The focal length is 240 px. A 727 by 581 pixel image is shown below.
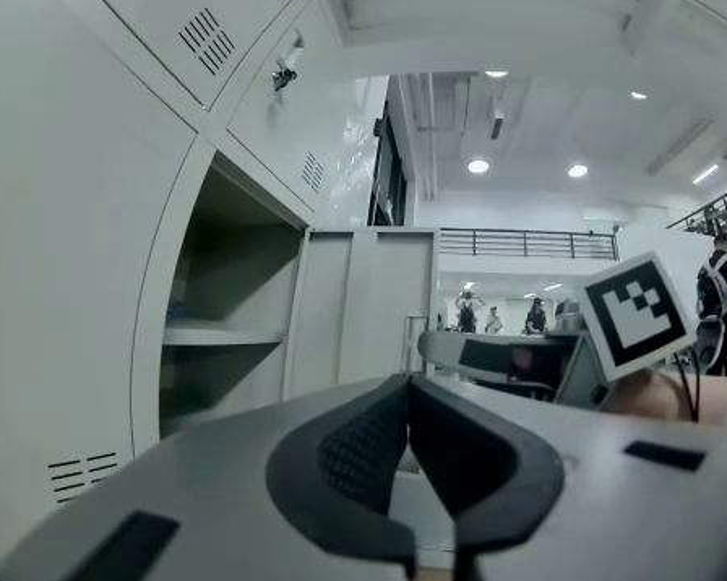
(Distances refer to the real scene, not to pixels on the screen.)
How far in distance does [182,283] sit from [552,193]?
24.810 ft

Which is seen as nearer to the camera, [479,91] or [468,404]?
[468,404]

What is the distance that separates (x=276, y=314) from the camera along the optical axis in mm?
519

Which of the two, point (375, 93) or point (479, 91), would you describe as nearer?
point (375, 93)

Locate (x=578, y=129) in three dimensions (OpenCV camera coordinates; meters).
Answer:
(4.300, -3.223, 3.151)

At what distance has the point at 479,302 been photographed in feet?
18.254

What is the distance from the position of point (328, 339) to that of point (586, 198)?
7.774 meters

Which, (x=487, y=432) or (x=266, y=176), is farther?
(x=266, y=176)

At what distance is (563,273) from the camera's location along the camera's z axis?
15.973 feet

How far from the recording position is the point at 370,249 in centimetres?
43.0

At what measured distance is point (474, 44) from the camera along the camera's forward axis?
82.5 cm

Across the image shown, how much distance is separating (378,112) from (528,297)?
529.6cm

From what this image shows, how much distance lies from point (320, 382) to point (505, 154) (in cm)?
621.9

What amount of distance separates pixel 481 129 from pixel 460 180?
177.2cm

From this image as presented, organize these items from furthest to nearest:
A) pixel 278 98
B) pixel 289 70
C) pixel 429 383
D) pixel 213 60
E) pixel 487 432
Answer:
pixel 278 98 > pixel 289 70 > pixel 213 60 > pixel 429 383 > pixel 487 432

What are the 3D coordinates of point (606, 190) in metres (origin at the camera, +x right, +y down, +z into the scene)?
(6.312, -2.478, 4.212)

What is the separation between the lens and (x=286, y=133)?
0.354 meters

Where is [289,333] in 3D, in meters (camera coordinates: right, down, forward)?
(-0.134, 0.079, 0.449)

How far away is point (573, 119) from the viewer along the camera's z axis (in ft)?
9.818

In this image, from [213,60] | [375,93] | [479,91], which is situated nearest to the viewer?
[213,60]

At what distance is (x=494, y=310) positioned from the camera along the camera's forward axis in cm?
534.3

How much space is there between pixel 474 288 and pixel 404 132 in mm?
3976

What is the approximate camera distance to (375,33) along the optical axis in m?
0.994
